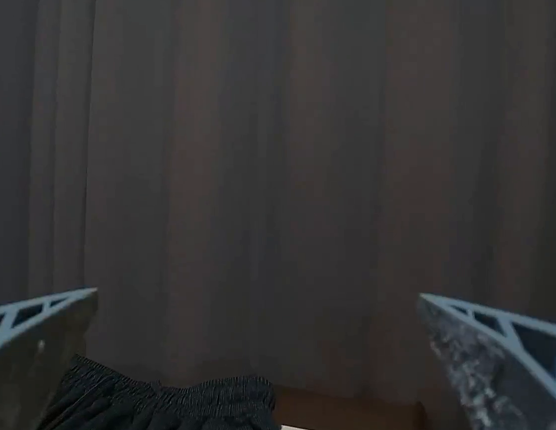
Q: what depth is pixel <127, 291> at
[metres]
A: 1.197 m
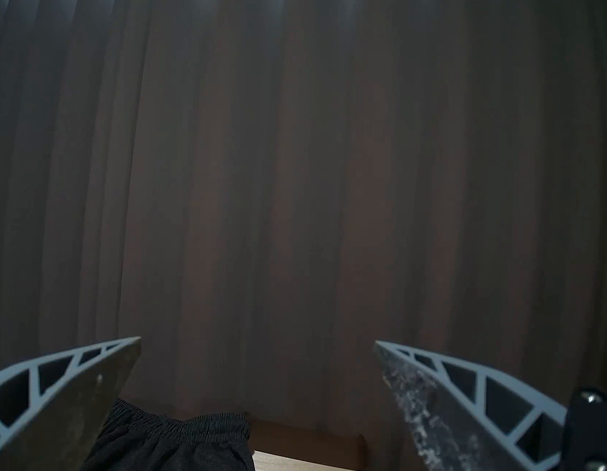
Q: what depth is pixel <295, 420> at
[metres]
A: 1.068 m
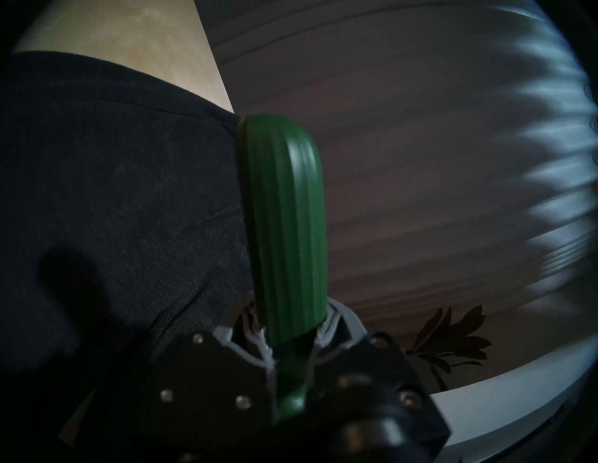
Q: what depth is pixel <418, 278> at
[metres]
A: 1.257 m
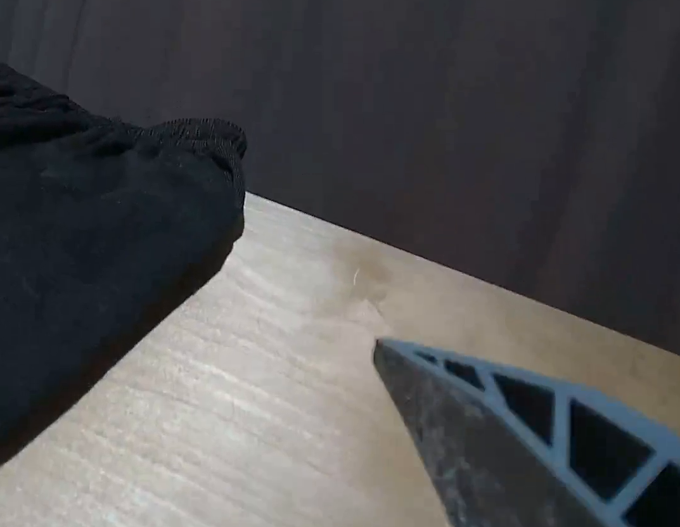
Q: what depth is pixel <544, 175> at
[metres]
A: 1.034 m
